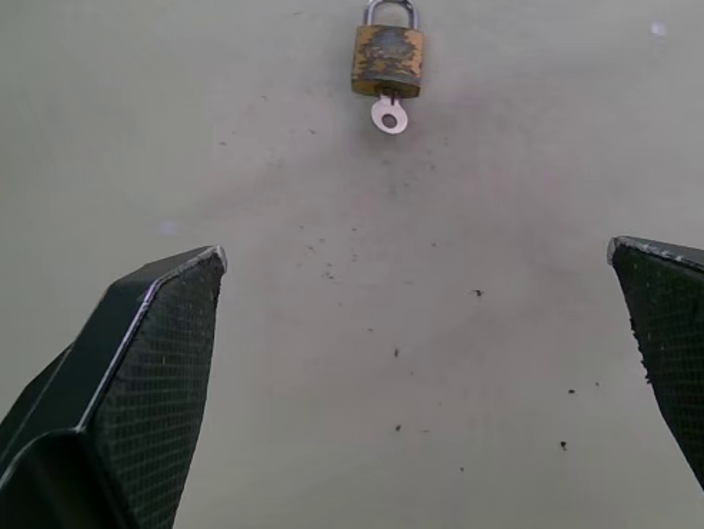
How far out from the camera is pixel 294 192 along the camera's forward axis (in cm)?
18.2

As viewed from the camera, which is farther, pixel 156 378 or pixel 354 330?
pixel 354 330

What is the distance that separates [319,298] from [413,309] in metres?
0.028

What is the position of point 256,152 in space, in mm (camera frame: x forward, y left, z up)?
(187, 32, 37)

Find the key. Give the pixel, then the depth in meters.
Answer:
(389, 113), 0.186 meters

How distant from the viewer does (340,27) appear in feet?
0.670

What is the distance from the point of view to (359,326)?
16.4 centimetres

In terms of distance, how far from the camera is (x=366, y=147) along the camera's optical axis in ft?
0.614

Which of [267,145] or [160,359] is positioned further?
[267,145]

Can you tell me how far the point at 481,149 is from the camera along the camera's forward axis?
0.610ft

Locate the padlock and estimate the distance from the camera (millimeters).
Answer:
(389, 57), 182 millimeters

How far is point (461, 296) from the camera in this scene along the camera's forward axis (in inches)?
6.57

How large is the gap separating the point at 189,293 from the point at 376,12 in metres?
0.160

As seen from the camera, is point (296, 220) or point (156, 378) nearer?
point (156, 378)

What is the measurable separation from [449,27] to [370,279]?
0.335 ft

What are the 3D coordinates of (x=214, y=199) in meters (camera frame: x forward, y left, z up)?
(0.180, 0.044, 0.021)

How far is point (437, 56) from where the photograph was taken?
0.199 m

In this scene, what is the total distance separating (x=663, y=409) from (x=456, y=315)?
0.263 ft

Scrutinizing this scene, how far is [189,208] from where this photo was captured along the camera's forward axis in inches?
7.05
